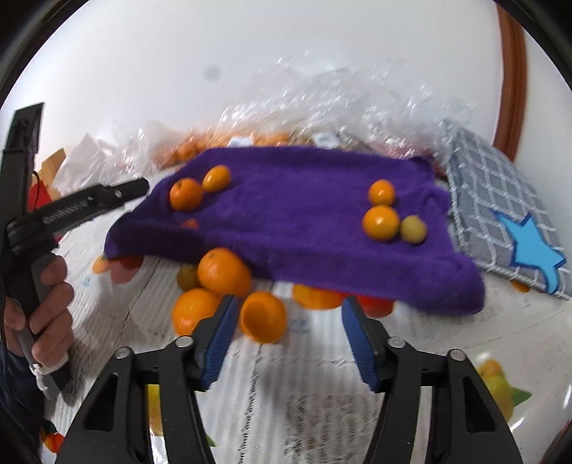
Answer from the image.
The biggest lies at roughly 15 cm from the camera.
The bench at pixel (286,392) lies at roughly 11 cm from the camera.
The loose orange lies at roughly 13 cm from the camera.
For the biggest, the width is 4 cm.
